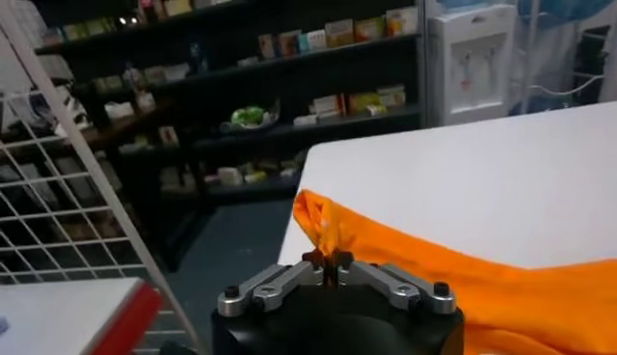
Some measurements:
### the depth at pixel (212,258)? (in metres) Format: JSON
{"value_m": 1.65}

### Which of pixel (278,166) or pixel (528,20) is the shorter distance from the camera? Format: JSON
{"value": "pixel (528,20)"}

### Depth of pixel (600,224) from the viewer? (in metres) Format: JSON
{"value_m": 0.33}

